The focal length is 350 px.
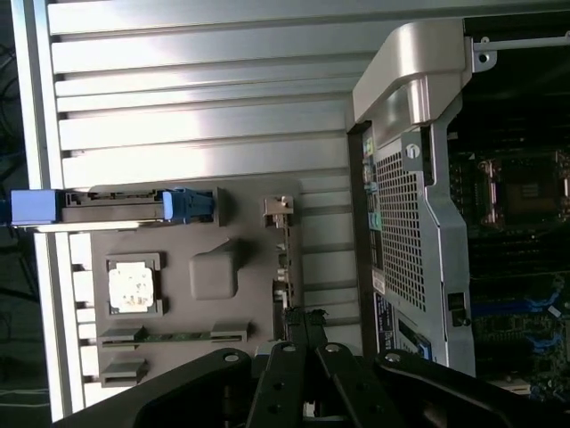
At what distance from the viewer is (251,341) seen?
1.204ft

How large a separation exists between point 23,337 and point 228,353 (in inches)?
59.07

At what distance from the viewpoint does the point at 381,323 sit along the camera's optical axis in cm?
35.6

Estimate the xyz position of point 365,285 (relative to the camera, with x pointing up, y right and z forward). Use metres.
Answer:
(-0.068, 0.083, 0.355)

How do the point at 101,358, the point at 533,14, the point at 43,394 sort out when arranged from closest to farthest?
the point at 533,14 < the point at 101,358 < the point at 43,394

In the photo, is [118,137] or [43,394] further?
[43,394]

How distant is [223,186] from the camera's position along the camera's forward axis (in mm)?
364

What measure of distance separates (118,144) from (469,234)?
0.375 metres

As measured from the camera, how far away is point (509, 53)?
0.683 feet

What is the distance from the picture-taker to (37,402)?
1243 millimetres

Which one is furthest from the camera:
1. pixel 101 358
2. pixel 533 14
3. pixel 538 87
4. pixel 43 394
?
pixel 43 394

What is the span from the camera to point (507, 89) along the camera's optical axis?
331mm

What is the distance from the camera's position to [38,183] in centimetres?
36.4

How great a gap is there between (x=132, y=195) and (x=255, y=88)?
8.05 inches

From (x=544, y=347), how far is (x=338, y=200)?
0.850 ft

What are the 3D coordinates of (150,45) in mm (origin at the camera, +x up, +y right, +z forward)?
(182, -140, 364)

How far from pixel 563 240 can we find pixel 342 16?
1.058 ft

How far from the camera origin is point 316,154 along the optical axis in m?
0.369

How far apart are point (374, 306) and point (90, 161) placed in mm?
331

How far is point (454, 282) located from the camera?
0.203 m

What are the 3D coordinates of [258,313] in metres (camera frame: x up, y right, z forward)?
(-0.099, -0.026, 0.367)

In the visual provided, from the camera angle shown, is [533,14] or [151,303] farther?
[151,303]

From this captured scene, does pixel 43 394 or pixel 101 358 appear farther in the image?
pixel 43 394
